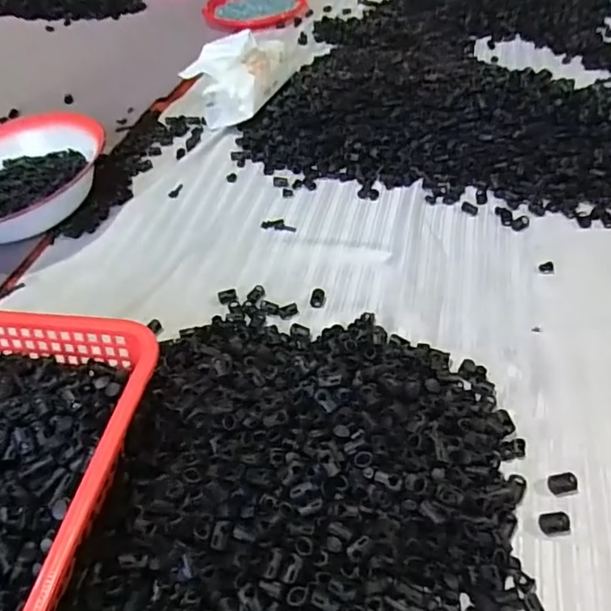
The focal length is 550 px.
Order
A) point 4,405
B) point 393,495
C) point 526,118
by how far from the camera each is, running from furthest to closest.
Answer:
point 526,118 > point 4,405 > point 393,495

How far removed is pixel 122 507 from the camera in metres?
0.413

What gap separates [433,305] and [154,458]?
304 mm

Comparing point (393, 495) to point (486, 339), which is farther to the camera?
point (486, 339)

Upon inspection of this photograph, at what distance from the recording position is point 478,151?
69.5 centimetres

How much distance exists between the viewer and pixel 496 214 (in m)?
0.648

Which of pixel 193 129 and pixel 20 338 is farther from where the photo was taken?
pixel 193 129

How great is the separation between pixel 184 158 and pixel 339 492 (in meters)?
0.560

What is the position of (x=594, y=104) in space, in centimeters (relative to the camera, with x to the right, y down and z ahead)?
(35.1, -24.4, 66.8)

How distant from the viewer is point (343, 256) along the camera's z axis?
2.052 ft

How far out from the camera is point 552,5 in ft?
3.201

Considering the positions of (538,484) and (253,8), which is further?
(253,8)

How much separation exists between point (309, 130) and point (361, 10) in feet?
1.714

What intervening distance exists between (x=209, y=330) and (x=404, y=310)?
19.6 cm

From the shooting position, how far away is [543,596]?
37.6 centimetres

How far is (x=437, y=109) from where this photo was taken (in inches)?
28.60

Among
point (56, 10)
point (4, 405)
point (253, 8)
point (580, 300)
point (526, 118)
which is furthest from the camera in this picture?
point (56, 10)

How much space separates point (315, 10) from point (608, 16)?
56.0cm

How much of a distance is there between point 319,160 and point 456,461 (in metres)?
0.461

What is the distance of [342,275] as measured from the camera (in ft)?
1.984

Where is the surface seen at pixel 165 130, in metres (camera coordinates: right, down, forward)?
(-0.215, -0.268, 0.844)

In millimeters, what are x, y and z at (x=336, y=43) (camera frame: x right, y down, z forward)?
(58, -488, 1026)

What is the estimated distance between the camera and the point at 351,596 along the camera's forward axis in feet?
1.193
